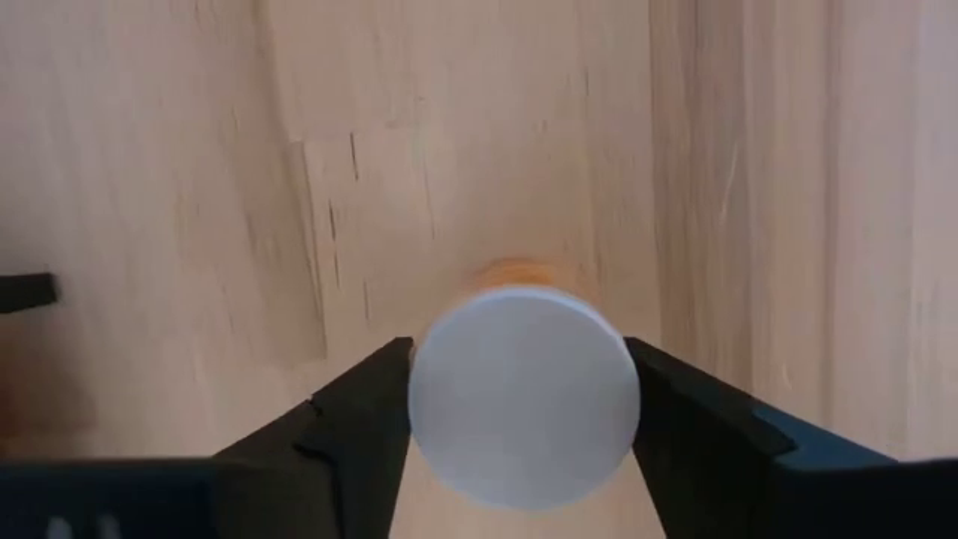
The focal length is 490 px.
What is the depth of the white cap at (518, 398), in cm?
9.2
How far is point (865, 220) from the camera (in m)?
0.14
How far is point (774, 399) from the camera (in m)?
0.15
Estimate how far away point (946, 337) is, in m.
0.15
